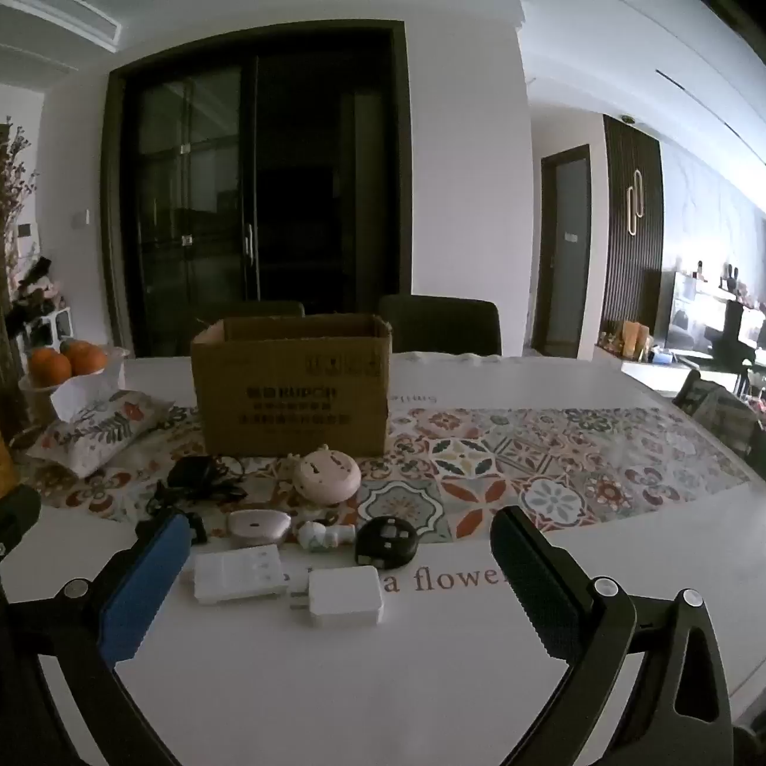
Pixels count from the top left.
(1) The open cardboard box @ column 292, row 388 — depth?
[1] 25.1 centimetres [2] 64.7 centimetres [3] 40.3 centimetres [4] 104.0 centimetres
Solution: [3]
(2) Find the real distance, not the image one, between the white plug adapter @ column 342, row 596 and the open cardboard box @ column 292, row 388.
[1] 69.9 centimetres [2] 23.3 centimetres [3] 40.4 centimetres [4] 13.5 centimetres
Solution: [2]
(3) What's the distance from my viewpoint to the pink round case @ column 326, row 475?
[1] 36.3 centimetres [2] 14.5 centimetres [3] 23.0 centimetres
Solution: [1]
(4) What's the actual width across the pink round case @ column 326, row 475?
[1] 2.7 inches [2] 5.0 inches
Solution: [1]
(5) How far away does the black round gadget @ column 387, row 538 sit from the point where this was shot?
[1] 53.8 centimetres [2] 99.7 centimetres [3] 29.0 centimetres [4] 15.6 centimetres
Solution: [3]
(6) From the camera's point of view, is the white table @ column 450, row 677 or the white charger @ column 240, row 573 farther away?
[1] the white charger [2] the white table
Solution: [1]
